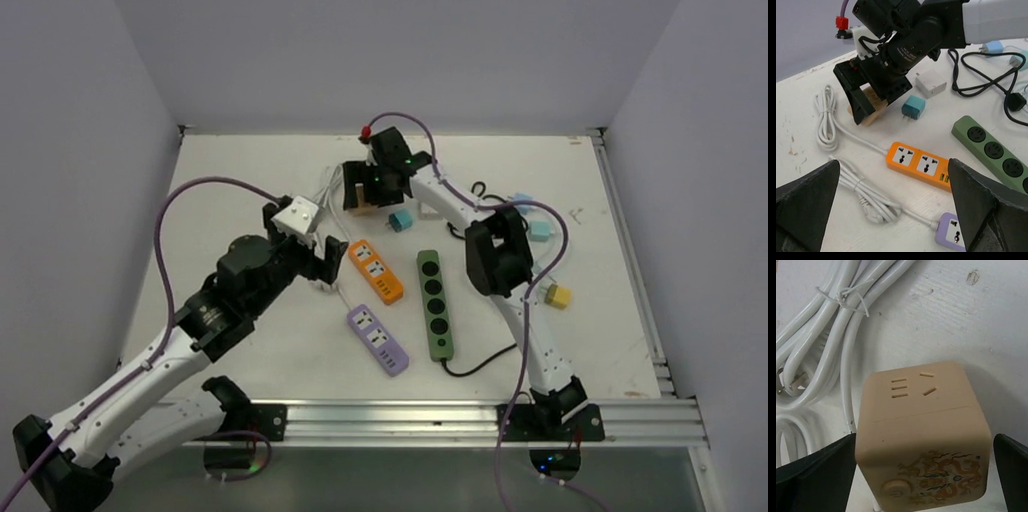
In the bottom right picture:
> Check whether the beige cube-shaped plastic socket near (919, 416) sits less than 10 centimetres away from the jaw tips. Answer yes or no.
Yes
